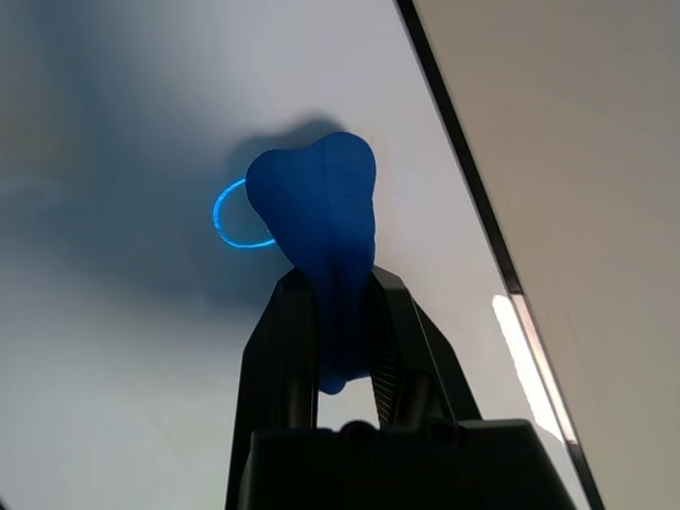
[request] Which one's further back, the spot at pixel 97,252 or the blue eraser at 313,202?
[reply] spot at pixel 97,252
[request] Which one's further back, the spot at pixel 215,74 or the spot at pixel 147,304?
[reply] spot at pixel 147,304
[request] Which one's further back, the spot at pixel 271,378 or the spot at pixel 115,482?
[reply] spot at pixel 115,482
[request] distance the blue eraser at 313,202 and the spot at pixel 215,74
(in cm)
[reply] 6.3
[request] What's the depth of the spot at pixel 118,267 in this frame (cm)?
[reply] 16.5
